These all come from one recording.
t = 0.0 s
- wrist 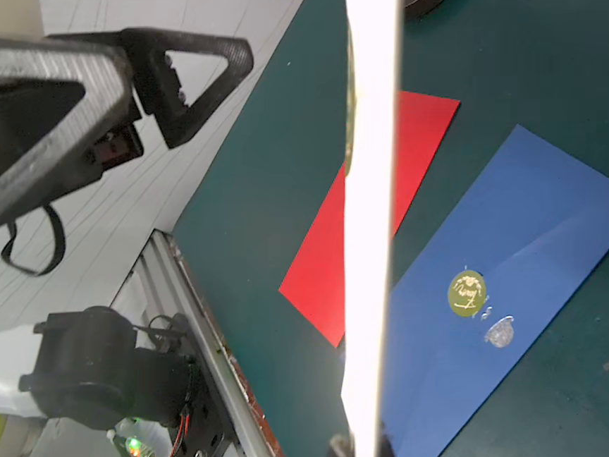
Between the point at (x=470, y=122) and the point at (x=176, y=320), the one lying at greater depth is the point at (x=176, y=320).
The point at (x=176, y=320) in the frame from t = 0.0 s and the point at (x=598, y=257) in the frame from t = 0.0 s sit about 0.47 m from each other.
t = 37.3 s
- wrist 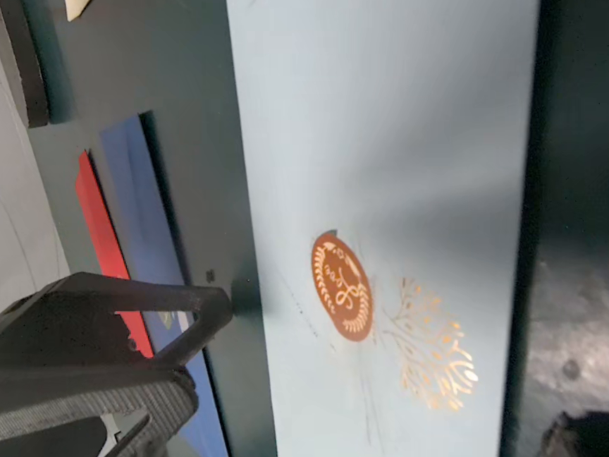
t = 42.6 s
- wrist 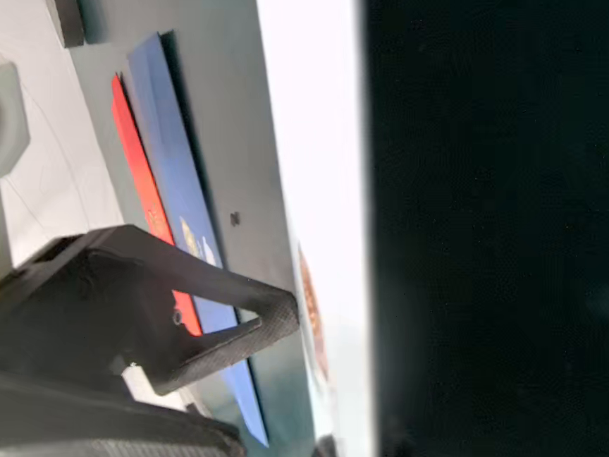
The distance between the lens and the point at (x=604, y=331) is 0.07 m.
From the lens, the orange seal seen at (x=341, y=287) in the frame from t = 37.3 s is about 0.14 m away.
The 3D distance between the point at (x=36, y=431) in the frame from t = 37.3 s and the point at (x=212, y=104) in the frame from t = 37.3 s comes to 0.12 m.
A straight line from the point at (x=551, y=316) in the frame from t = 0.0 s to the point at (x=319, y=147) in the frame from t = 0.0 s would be 0.31 m long.
